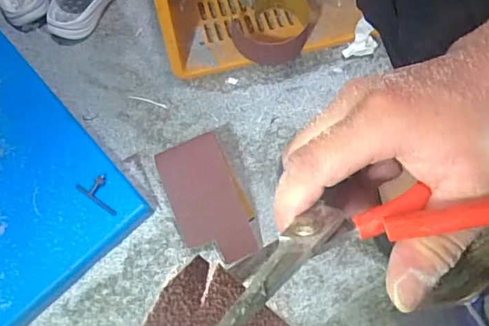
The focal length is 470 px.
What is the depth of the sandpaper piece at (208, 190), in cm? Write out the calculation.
Edge pixels: (183, 142), (234, 262)
Real size ≈ 19.9 cm
Size in the image = √((234 - 183)² + (262 - 142)²) = 130 px
Depth = focal length · real size / size in the image = 470 · 19.9 / 130 = 71.9 cm
